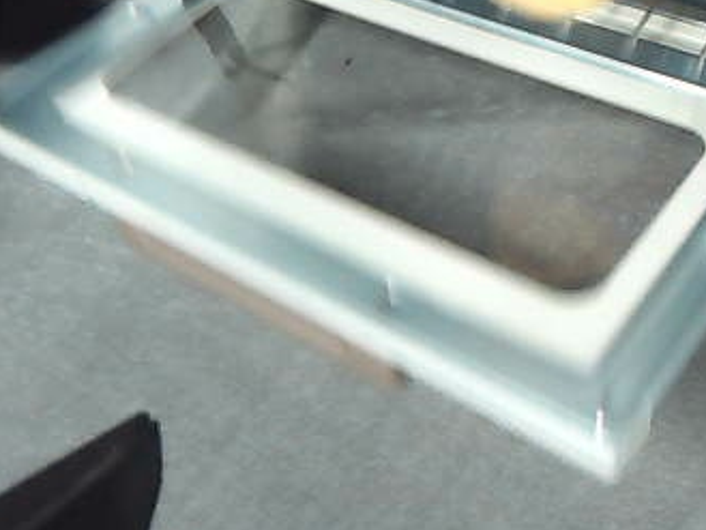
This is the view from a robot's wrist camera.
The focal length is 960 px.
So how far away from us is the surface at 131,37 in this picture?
Approximately 42.3 cm.
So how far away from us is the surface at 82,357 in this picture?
Approximately 43.1 cm.
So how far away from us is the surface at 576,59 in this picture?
Approximately 37.2 cm.
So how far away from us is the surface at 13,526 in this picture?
Approximately 9.7 cm.
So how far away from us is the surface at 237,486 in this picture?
Approximately 37.6 cm.
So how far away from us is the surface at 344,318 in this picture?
Approximately 31.1 cm.
